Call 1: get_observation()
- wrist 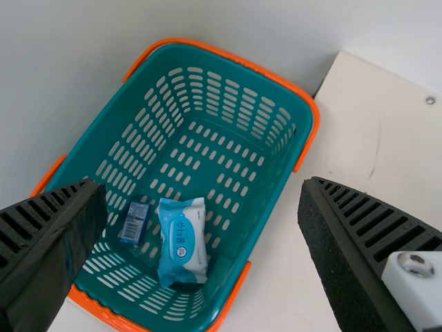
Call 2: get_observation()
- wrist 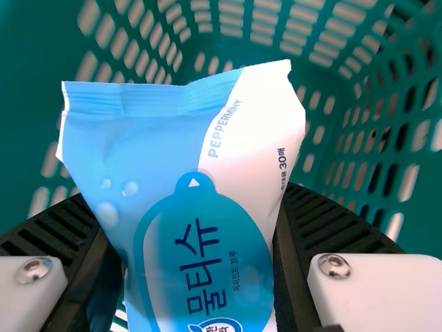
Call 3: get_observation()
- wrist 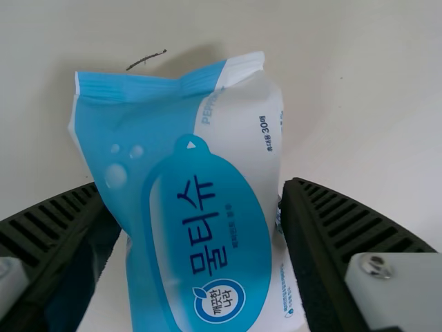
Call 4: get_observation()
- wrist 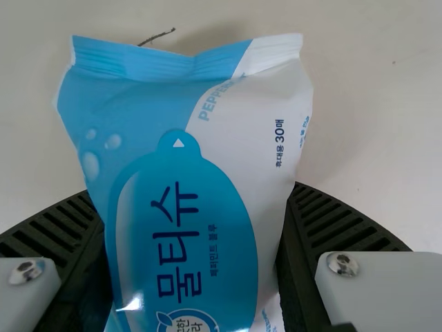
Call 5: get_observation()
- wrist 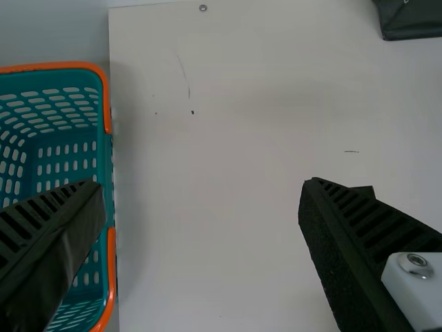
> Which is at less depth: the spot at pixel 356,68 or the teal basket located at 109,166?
The teal basket located at 109,166.
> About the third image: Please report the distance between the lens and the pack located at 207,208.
0.096 m.
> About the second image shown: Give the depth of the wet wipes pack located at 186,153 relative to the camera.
0.084 m.
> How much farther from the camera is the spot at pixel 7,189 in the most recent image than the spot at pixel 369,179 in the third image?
0.307 m.
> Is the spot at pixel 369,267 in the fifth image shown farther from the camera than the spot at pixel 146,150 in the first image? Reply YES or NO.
NO.
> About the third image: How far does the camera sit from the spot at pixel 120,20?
0.131 m.
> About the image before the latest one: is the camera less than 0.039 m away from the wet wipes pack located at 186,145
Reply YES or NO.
NO.
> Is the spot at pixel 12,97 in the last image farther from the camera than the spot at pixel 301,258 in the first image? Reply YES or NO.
YES.
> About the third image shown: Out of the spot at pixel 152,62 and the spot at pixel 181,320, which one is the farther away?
The spot at pixel 152,62.
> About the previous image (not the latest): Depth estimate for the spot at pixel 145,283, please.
0.083 m.
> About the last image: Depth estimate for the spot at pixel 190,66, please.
0.456 m.
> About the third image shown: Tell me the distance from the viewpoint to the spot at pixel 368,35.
0.151 m.
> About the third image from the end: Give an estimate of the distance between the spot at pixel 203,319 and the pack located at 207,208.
0.044 m.
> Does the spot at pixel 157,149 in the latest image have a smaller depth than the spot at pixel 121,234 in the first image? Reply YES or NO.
YES.
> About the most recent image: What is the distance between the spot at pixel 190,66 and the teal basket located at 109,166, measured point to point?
0.214 m.
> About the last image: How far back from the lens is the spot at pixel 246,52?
0.466 m.
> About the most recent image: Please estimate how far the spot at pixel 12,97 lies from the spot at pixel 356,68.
0.578 m.
